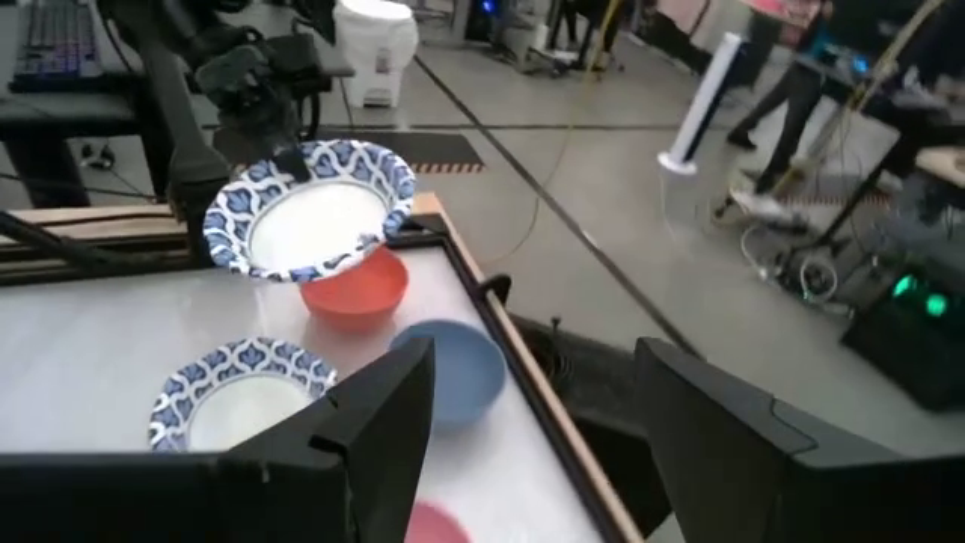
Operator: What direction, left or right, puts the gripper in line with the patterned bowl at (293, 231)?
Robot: left
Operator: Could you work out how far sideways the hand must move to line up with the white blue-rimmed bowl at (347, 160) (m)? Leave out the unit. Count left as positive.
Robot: +0.147
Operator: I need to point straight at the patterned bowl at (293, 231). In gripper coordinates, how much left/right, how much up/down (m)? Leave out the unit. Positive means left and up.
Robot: +0.190, -0.067
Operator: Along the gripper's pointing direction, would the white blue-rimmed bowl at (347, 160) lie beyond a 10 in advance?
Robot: yes
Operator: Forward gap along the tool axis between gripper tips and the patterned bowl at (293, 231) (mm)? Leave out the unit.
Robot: 342
